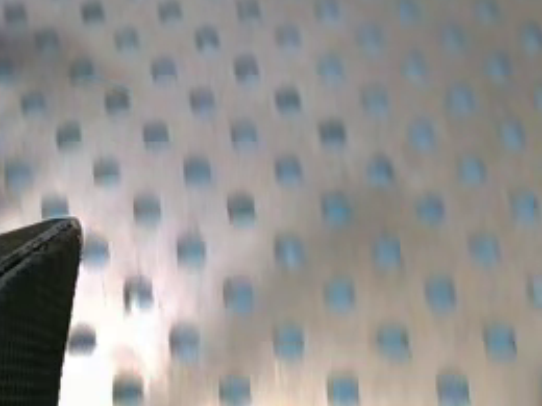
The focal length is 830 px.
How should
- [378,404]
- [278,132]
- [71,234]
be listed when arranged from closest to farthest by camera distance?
[71,234] < [378,404] < [278,132]

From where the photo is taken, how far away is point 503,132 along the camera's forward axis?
0.198 metres

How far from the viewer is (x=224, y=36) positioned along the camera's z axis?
0.217m

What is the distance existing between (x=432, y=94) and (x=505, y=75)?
2.0 cm

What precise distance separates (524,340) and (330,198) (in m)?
0.052

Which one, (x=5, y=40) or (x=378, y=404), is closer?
(x=378, y=404)

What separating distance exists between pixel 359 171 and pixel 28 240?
0.114m

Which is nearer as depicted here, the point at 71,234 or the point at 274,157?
the point at 71,234

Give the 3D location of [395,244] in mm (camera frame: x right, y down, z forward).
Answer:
(27, 9, 183)

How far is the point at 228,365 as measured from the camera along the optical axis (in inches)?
6.63

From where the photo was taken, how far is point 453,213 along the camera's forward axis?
0.612ft

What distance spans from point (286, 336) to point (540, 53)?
0.333 ft

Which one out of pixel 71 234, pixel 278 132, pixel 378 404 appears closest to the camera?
pixel 71 234

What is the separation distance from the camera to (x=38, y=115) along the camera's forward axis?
20.4cm

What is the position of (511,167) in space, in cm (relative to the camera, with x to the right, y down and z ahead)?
(5.6, -0.8, 19.3)

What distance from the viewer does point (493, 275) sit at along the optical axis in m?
0.178

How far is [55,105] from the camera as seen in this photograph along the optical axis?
0.206 meters

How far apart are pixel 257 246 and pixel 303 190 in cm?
1.8

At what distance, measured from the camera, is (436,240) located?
18.3 cm

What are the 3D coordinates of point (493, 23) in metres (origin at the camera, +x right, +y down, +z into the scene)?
(0.059, -0.047, 0.217)

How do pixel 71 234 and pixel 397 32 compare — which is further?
pixel 397 32

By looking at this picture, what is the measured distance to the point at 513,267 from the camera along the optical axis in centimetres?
17.9

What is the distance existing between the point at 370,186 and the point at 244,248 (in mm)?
33
